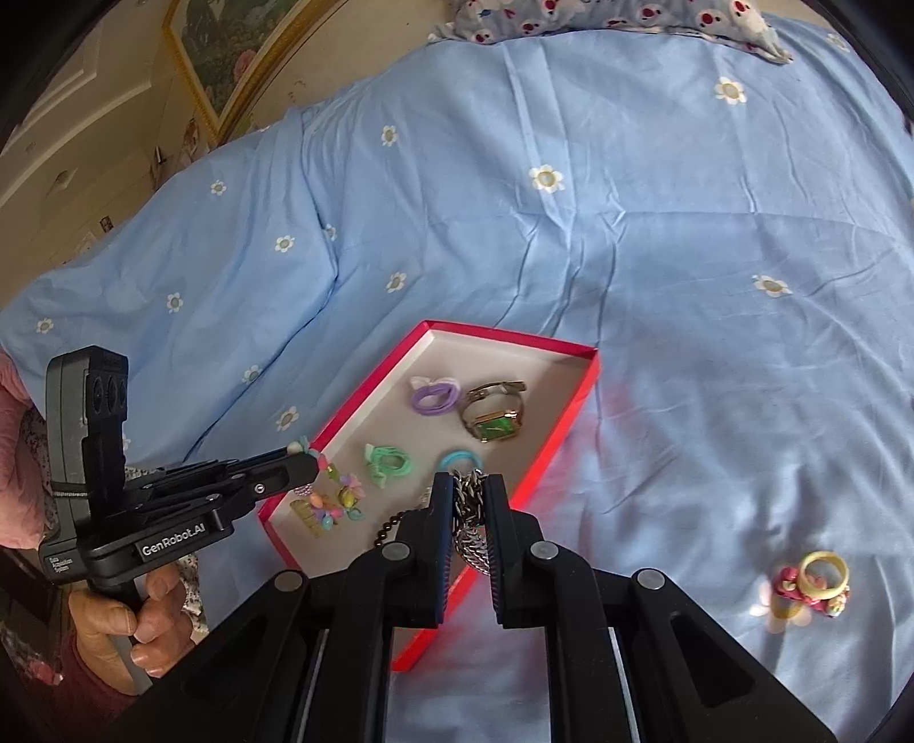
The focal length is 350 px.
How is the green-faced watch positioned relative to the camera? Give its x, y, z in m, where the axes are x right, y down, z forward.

(0.030, 0.025, 0.274)

